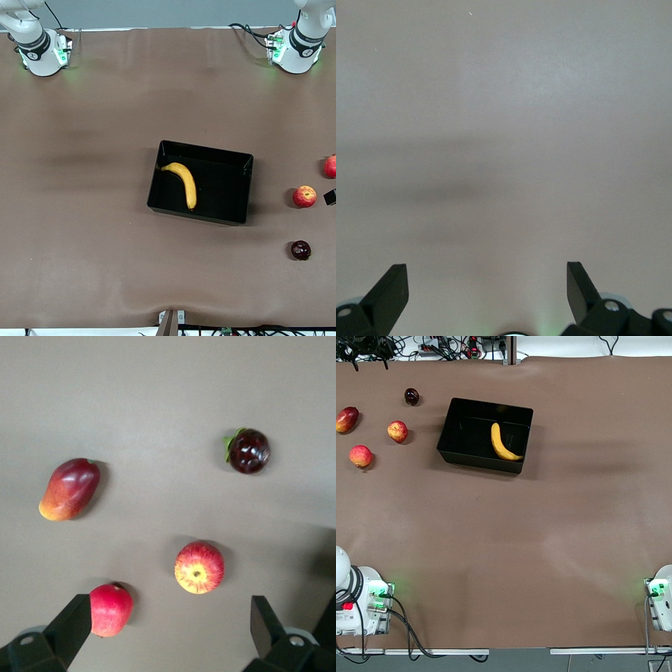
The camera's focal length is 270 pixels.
Input: Which one is more distant from the lens: pixel (331, 557) or pixel (27, 495)?
Output: pixel (27, 495)
Input: depth from camera for pixel (72, 547)
Roughly is fine.
Output: 488 millimeters
Input: From this vantage point, how far off is pixel (310, 373)? Roughly is fine.
Output: 369 millimeters
Input: Looking at this photo, what's the depth of the red-and-yellow mango at (69, 488)? Roughly is fine.
Output: 415 millimeters
